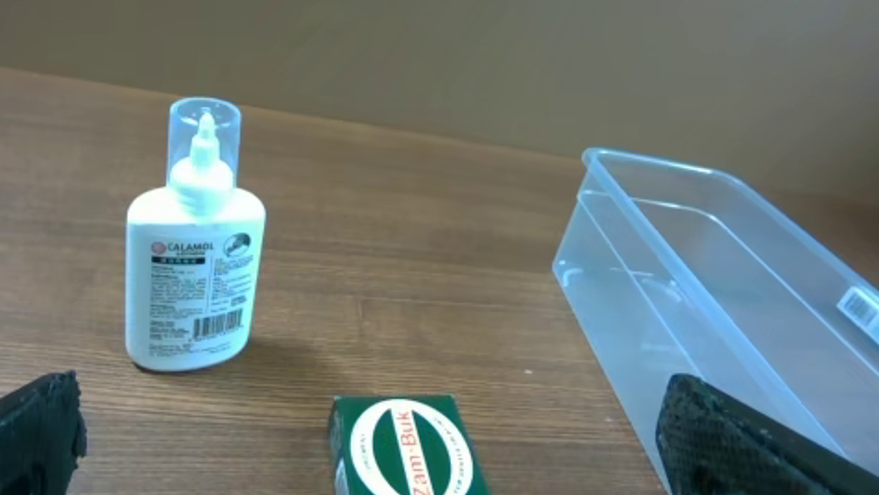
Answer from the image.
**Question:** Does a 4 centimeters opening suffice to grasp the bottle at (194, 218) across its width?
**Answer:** No.

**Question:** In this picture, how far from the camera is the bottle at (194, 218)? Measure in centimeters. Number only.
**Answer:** 26.2

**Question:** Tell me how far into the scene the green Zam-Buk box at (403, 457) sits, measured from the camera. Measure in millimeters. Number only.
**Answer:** 263

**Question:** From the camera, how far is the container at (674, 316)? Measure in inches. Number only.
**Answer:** 12.6

